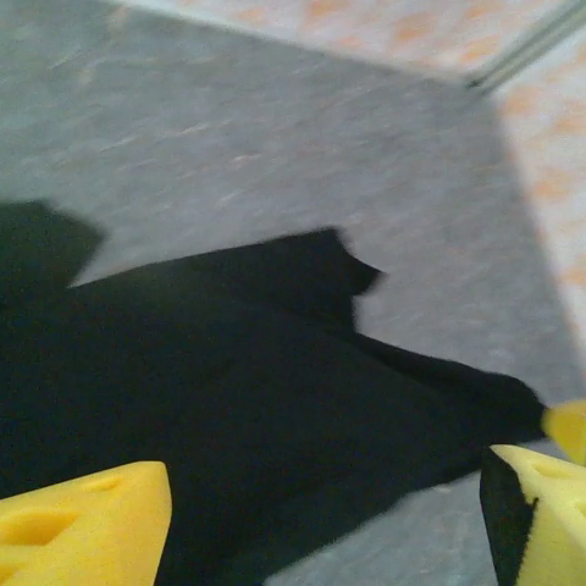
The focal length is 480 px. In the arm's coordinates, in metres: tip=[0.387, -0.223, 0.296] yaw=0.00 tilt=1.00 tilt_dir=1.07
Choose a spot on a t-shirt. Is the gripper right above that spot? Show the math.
T-shirt: pixel (214, 377)
Where the gripper would land: (74, 482)
Offset right in the picture ≈ 0.085 m
Offset up in the picture ≈ 0.074 m
Picture right, in the arm's axes = (cos(yaw), sin(yaw)) = (cos(0.00), sin(0.00)) = (1.000, 0.000)
Picture up, in the arm's axes = (-sin(yaw), cos(yaw)) = (0.000, 1.000)
Move = offset right * picture right + offset up * picture up = 0.085 * (1.000, 0.000) + 0.074 * (0.000, 1.000) = (0.085, 0.074) m
Target = tip + move = (0.387, -0.223) + (0.085, 0.074) = (0.472, -0.149) m
Distance to move = sqrt(0.085^2 + 0.074^2) = 0.113 m
Lined up (within 0.02 m)? 0.113 >= 0.02, so no
